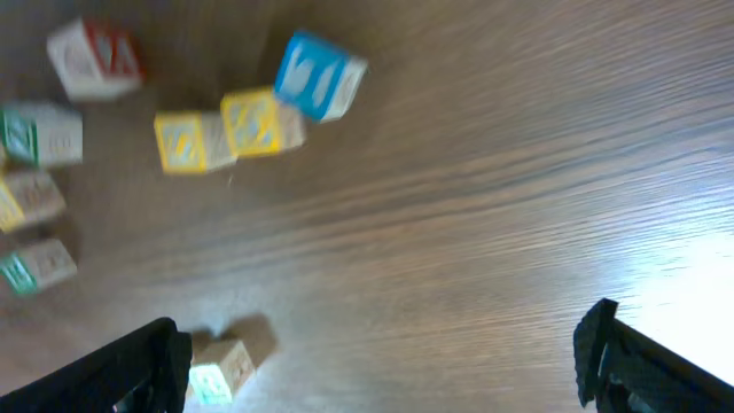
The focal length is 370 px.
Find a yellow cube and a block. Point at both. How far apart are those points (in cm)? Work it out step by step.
Yellow cube: at (264, 124), depth ≈ 19.4 cm
Block: at (319, 75), depth ≈ 17.9 cm
Gap in the image plane ≈ 3.7 cm
Depth gap = 19.4 - 17.9 = 1.5 cm
Straight-line distance = √(gap in the image plane² + depth gap²) = √(3.7² + 1.5²) = 4.0 cm
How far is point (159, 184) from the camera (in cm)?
26.3
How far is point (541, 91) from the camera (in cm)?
18.2
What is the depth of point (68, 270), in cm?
30.5
